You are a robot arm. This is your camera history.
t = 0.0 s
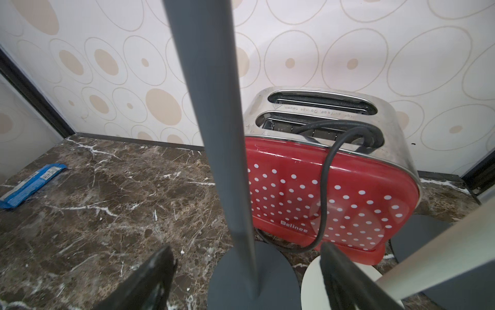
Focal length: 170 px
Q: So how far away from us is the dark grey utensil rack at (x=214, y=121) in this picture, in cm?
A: 6.4 centimeters
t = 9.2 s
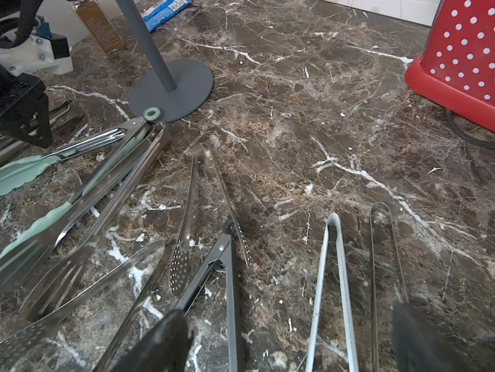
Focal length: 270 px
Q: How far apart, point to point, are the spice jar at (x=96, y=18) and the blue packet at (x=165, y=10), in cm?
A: 13.6 centimeters
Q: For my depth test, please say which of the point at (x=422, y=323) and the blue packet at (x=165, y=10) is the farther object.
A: the blue packet at (x=165, y=10)
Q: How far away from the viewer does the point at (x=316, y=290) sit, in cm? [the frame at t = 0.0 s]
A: 25.8 centimeters
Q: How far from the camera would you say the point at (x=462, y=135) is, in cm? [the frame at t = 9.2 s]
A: 29.1 centimeters
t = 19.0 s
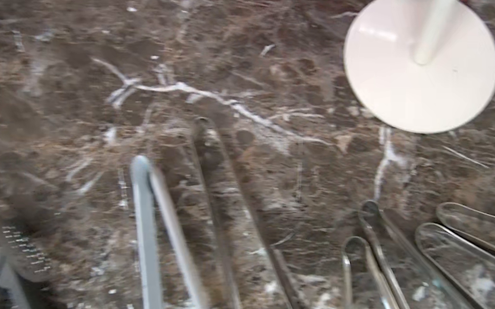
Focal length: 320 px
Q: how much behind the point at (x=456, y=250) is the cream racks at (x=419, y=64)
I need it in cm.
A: 5.6 centimeters
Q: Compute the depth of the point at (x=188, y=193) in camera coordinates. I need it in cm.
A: 27.7 centimeters
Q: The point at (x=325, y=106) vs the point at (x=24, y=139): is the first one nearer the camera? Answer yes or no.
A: yes
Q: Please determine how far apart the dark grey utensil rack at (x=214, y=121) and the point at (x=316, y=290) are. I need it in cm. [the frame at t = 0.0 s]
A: 30.3 centimeters
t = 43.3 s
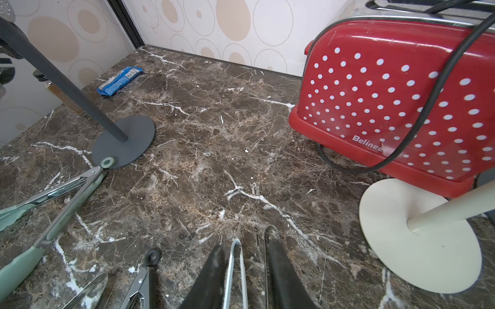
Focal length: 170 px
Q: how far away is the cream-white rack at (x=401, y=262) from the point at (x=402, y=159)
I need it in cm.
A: 12.9 centimeters
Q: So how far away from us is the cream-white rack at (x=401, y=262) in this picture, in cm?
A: 22.3 centimeters
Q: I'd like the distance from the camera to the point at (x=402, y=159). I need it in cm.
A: 25.1 centimeters
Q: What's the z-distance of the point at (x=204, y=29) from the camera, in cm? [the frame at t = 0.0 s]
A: 4.6 centimeters
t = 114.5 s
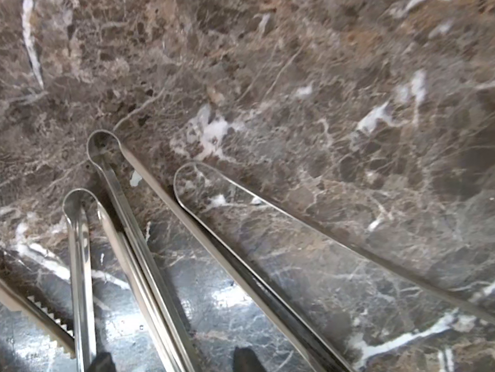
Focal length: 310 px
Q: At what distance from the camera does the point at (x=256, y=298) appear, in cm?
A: 18.1 centimeters
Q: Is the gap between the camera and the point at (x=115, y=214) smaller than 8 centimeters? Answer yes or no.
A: no
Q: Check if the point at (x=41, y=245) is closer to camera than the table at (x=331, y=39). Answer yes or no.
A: yes
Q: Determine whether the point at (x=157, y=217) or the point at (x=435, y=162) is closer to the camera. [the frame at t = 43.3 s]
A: the point at (x=435, y=162)
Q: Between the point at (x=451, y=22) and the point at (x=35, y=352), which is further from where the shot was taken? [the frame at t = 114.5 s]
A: the point at (x=451, y=22)
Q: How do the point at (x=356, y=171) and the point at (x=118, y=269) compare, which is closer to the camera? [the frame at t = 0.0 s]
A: the point at (x=356, y=171)
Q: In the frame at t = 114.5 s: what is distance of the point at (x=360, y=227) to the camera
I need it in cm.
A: 19.8 centimeters
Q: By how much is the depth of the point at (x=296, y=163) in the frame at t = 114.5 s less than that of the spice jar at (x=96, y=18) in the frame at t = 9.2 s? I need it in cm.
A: 31.8 centimeters
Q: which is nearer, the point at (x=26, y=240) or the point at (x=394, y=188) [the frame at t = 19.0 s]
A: the point at (x=394, y=188)
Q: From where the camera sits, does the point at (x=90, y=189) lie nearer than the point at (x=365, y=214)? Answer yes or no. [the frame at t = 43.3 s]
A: no
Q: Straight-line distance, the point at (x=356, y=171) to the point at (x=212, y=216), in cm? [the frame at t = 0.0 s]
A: 27.6 centimeters
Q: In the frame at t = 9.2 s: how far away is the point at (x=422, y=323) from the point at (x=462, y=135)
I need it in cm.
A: 32.0 centimeters
